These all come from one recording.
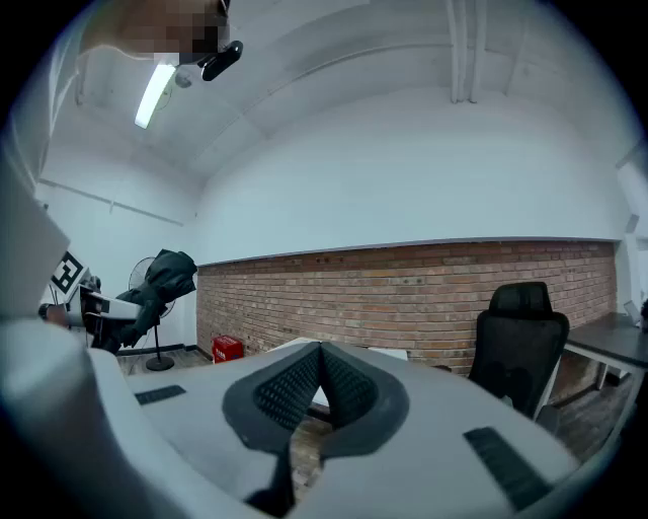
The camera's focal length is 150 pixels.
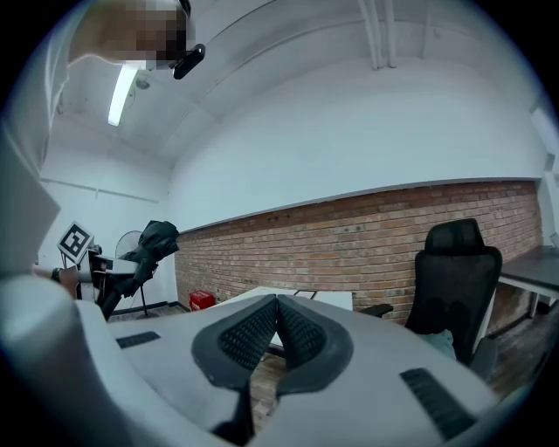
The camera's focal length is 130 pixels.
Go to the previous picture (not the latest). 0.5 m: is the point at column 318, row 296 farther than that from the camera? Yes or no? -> Yes.
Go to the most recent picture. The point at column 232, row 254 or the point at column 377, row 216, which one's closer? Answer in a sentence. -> Of the point at column 377, row 216 and the point at column 232, row 254, the lower depth value goes to the point at column 377, row 216.
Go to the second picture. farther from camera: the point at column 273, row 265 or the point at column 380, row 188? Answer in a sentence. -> From the camera's viewpoint, the farther of the point at column 273, row 265 and the point at column 380, row 188 is the point at column 273, row 265.
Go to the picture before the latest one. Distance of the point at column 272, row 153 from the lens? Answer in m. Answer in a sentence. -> By my estimate, the point at column 272, row 153 is 1.5 m from the camera.
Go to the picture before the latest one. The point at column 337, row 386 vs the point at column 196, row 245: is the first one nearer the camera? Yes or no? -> Yes.
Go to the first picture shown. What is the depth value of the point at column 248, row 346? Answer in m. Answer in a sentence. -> The range from the camera to the point at column 248, row 346 is 1.4 m.
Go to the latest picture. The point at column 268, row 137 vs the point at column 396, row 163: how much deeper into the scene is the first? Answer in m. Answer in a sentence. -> Compared with the point at column 396, row 163, the point at column 268, row 137 is farther from the lens by 0.5 m.
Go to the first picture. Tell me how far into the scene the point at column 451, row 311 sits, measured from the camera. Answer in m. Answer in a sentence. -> Measured from the camera, the point at column 451, row 311 is 0.7 m away.
